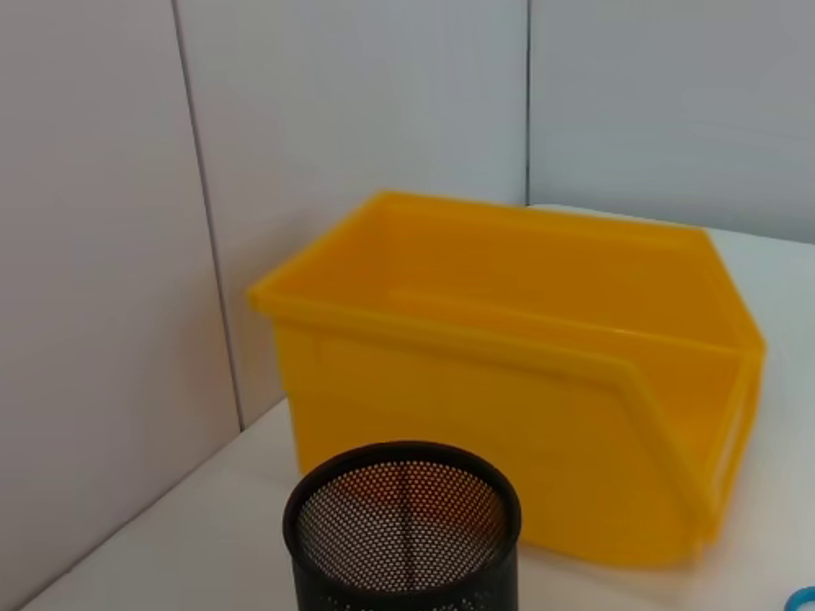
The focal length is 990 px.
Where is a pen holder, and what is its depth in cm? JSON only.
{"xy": [402, 561], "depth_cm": 39.6}
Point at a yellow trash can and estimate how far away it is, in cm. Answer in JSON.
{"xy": [516, 368], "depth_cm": 41.6}
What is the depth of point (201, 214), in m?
0.508
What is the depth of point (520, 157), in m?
0.864
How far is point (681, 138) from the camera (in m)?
0.797
